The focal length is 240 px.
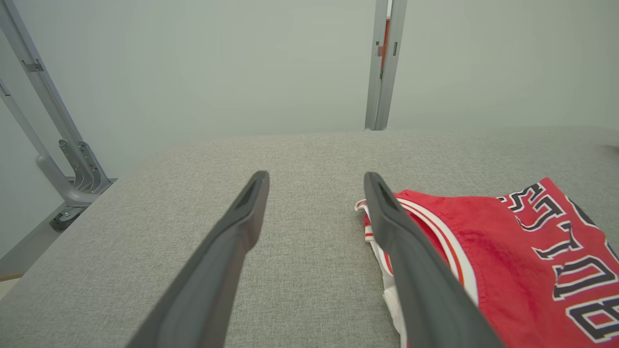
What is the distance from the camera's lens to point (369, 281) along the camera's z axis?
20.6 centimetres

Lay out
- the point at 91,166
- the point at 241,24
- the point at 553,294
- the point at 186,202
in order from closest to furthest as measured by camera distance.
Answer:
the point at 553,294
the point at 186,202
the point at 241,24
the point at 91,166

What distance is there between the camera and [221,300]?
6.1 centimetres

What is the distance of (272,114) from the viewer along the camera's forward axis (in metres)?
0.755

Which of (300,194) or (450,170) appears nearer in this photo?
(300,194)

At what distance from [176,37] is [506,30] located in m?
0.910

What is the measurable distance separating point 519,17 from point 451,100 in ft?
0.872

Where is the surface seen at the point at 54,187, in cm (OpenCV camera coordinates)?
(-81.4, 6.8, 71.1)

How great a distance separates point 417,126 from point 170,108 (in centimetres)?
80.3

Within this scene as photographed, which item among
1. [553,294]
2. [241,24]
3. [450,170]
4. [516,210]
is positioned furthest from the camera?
[241,24]

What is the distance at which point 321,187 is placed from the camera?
30.9cm

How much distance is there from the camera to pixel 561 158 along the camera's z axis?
1.165ft

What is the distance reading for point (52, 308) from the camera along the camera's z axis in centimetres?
19.5

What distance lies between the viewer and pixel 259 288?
20.5cm

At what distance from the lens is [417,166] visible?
34.5 cm

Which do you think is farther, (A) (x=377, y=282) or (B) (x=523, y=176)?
(B) (x=523, y=176)

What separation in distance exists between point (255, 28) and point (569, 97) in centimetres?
101.5

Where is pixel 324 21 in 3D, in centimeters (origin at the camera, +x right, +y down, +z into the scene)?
(4.0, -38.4, 61.7)

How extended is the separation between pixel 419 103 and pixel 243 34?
22.02 inches

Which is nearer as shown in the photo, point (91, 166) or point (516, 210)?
point (516, 210)

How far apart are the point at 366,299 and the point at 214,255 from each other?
6.80 inches

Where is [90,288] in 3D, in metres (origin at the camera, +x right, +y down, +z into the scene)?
(-0.206, 0.115, 0.210)

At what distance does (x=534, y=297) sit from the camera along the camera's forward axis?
0.539 feet
